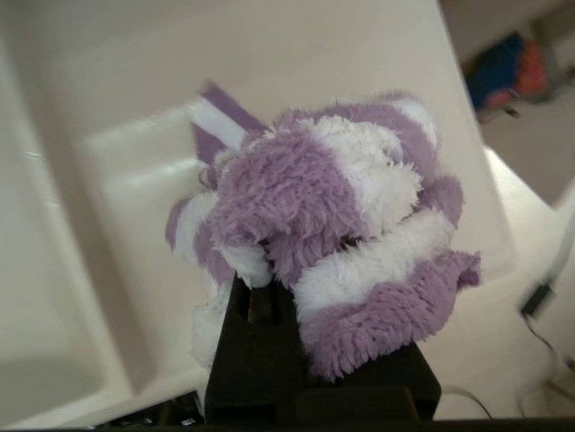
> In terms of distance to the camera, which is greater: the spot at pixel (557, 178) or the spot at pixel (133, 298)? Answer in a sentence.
Comparing the spot at pixel (557, 178) with the spot at pixel (133, 298), the object at greater depth is the spot at pixel (557, 178).
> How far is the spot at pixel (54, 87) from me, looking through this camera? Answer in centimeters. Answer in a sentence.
The range from the camera to the spot at pixel (54, 87) is 35.0 centimetres.
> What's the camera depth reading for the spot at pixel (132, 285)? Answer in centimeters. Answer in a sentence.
The camera is separated from the spot at pixel (132, 285) by 35.7 centimetres.
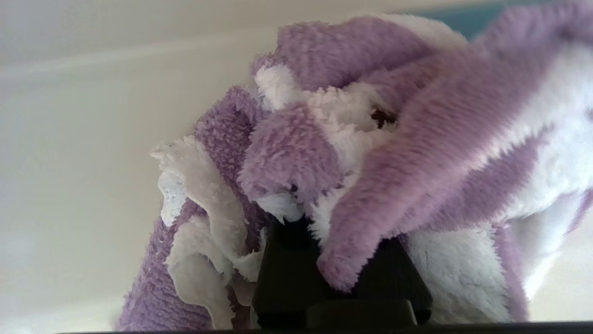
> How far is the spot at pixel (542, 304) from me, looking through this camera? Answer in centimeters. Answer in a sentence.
The range from the camera to the spot at pixel (542, 304) is 14.4 centimetres.
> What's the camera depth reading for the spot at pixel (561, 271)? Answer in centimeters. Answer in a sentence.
The camera is separated from the spot at pixel (561, 271) by 14.5 centimetres.
